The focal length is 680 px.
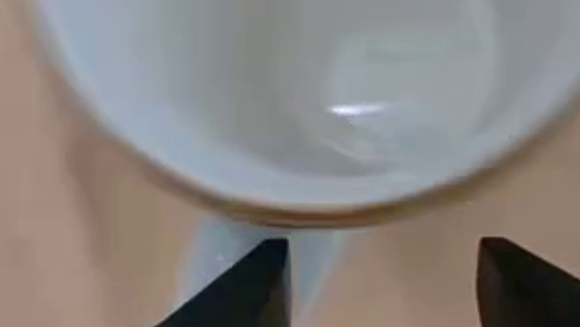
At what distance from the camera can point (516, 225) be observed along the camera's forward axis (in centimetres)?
19.6

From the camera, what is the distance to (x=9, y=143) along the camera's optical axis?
234mm

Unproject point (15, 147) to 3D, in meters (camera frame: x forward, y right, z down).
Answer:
(0.233, -0.092, -0.005)

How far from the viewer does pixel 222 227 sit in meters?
0.215

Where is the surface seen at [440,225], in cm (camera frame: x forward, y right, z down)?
(20.0, 4.5, 1.8)

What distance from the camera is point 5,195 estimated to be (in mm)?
232

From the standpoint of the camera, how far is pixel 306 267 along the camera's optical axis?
208 mm

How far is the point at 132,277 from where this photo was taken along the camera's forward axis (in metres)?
0.220

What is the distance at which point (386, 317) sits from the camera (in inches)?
7.95

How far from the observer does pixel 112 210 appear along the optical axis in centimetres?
22.4

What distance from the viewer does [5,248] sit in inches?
9.09
